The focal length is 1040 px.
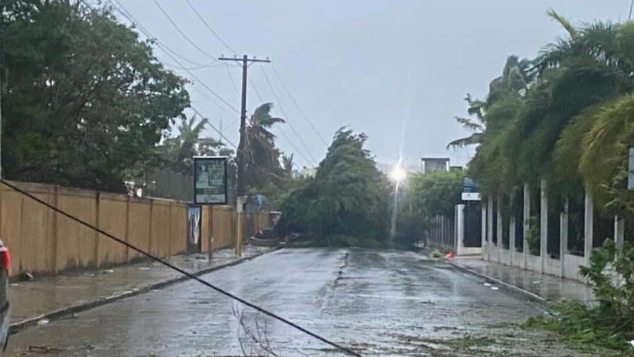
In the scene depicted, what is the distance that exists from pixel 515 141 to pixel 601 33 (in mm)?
5431

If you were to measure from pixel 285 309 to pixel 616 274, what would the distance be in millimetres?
5966

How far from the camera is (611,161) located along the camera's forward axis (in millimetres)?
21698

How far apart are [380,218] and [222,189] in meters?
29.9

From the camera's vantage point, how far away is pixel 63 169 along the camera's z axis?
34.1 m

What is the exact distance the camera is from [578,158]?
26.9 metres

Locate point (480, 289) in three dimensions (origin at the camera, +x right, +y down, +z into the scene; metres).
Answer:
(4.41, 2.99, 28.13)

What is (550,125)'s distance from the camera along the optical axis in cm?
3020

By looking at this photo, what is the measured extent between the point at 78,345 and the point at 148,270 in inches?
778

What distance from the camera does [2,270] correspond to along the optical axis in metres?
7.03

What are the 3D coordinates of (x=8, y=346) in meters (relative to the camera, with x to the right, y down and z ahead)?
(-4.02, 2.19, 13.59)

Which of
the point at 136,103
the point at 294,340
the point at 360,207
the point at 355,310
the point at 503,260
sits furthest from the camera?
the point at 360,207

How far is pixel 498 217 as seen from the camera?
46.3 meters

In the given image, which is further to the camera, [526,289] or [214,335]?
[526,289]

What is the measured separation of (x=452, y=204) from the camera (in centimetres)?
6379

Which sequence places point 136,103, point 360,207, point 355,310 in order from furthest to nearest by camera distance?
1. point 360,207
2. point 136,103
3. point 355,310

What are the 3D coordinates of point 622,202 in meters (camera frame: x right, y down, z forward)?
(5.29, 0.42, 18.08)

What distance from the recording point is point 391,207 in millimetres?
70500

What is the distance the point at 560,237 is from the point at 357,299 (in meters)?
14.7

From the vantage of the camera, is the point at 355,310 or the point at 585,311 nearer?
the point at 585,311

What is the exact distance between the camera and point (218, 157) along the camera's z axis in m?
41.7

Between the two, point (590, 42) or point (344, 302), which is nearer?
point (344, 302)

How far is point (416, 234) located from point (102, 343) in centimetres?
6212
